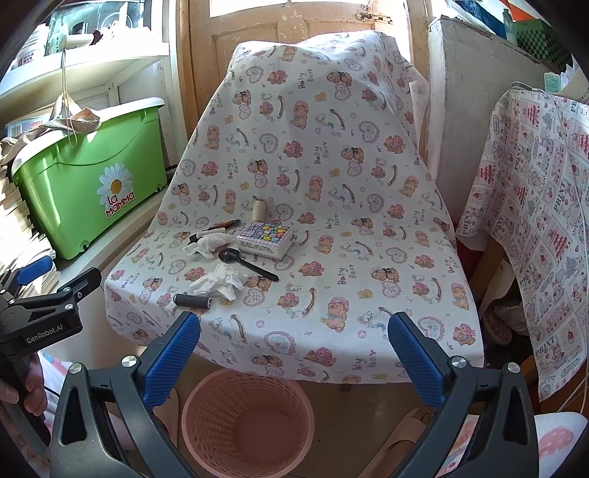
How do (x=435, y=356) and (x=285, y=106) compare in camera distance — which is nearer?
(x=435, y=356)

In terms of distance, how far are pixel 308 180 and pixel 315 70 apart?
194 millimetres

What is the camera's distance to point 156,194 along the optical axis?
0.551m

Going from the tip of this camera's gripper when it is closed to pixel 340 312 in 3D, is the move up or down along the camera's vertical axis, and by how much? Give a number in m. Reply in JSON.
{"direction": "down", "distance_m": 0.035}

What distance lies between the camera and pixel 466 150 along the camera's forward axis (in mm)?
371

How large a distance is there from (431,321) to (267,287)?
20.3 cm

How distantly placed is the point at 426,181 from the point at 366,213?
126 millimetres

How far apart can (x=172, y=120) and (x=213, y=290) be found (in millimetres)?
543

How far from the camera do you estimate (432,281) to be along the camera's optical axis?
0.852ft

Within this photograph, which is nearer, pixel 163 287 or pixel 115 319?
pixel 163 287

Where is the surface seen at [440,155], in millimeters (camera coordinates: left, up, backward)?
(-334, 212, -408)

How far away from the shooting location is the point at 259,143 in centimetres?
35.9

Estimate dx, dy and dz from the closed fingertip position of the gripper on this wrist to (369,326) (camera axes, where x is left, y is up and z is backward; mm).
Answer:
(-78, -47, -91)

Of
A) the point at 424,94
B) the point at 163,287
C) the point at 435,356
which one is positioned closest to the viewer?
the point at 435,356

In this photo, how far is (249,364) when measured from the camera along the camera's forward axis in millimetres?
251

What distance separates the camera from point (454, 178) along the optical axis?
42.2cm

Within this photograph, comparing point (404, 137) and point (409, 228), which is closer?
point (404, 137)

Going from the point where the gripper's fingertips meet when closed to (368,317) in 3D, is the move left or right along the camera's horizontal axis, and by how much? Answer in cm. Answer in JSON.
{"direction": "right", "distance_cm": 8.0}

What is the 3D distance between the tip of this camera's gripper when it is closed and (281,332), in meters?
0.109

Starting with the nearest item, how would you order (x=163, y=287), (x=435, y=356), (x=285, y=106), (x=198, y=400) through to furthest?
(x=435, y=356) → (x=163, y=287) → (x=285, y=106) → (x=198, y=400)

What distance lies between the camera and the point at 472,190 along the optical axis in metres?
0.353

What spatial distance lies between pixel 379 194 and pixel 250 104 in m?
0.275

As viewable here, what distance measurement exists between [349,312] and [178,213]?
398mm

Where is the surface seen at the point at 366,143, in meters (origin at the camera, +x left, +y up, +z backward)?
(-0.114, 0.166, -0.320)

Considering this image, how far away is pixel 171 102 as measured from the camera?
0.469m

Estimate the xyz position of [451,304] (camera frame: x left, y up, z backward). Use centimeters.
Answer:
(-19.4, -7.0, -22.4)

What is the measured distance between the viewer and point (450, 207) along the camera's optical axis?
46.4cm
